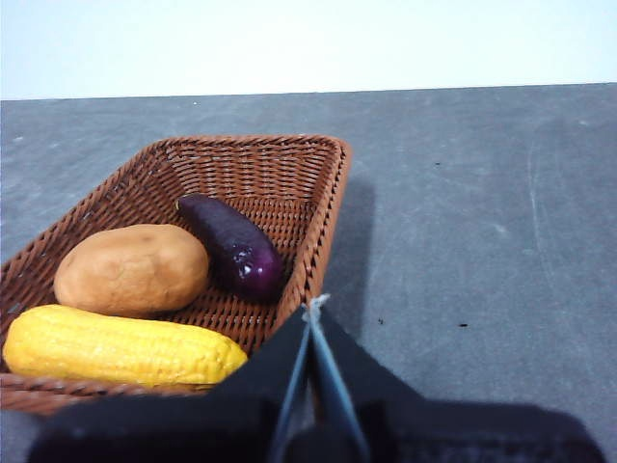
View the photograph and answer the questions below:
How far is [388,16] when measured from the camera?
65.2 centimetres

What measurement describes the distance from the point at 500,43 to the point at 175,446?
2.405 feet

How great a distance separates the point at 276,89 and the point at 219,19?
134 mm

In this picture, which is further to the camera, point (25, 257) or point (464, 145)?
point (464, 145)

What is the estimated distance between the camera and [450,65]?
2.225 ft

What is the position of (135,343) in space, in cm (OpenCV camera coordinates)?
(-9.1, 5.7, 21.9)

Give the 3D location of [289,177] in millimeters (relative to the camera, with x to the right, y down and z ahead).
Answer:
(-25, -48, 403)

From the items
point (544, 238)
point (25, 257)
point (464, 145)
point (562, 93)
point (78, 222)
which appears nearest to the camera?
point (25, 257)

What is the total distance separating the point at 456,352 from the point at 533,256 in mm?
119

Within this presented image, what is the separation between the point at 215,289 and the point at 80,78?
2.137 feet

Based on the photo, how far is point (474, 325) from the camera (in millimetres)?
279

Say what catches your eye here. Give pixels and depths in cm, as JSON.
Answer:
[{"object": "eggplant", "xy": [232, 246], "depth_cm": 28.0}, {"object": "potato", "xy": [131, 269], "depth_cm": 25.0}, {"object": "corn", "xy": [120, 345], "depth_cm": 21.8}, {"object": "basket", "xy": [318, 206], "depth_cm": 31.0}]

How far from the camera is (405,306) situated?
298 mm

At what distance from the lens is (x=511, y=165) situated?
1.505 ft

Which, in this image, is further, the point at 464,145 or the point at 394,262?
the point at 464,145

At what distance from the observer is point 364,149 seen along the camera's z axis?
520 millimetres

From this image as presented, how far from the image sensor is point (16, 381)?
18.6 centimetres

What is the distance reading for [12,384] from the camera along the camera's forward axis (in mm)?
185
